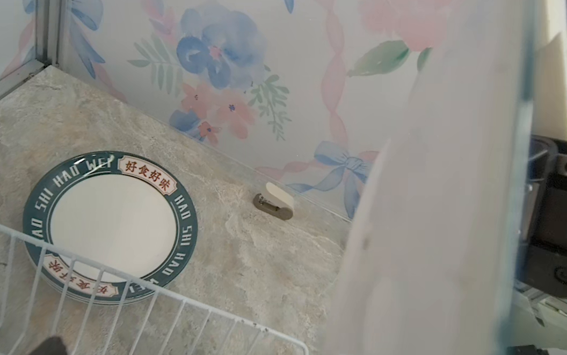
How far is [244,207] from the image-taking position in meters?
0.58

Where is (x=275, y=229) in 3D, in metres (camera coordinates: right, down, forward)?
(-0.017, 0.075, 0.584)

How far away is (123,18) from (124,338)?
45.2cm

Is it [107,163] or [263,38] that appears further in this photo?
[263,38]

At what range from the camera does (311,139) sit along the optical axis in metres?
0.65

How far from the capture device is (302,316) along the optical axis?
1.682 ft

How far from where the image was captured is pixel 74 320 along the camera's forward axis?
370mm

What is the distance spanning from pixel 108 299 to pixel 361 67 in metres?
0.45

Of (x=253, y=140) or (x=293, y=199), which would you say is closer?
(x=293, y=199)

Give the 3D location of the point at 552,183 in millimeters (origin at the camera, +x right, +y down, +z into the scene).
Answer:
(132, 2, 197)

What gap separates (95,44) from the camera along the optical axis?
592mm

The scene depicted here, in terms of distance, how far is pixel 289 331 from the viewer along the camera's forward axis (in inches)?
19.29

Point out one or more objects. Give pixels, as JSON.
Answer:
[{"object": "plate", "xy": [435, 208]}]

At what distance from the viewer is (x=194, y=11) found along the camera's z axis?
1.751 feet

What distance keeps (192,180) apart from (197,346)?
8.96 inches

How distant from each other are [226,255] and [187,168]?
0.493 feet

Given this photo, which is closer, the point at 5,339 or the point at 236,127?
the point at 5,339

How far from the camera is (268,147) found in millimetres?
673
